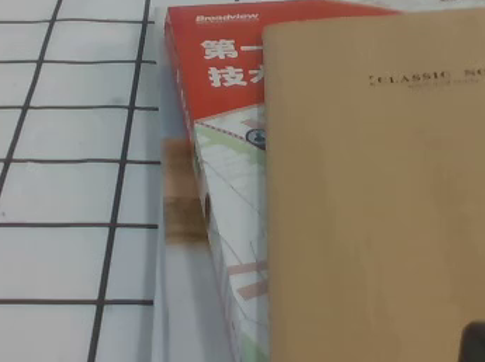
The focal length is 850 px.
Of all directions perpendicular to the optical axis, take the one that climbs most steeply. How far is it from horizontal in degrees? 50
